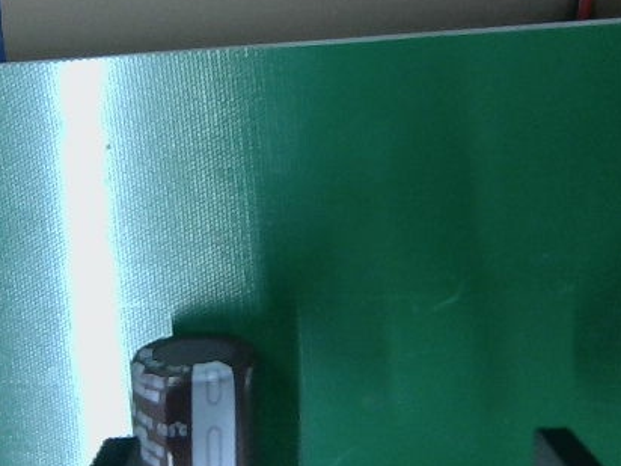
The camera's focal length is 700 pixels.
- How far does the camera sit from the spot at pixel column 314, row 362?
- About 18.4 cm.
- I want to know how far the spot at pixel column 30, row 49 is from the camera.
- I'd say 24.1 cm.
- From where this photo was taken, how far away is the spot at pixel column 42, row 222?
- Estimated at 18.4 cm.
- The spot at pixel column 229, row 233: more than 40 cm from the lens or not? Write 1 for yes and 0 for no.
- 0
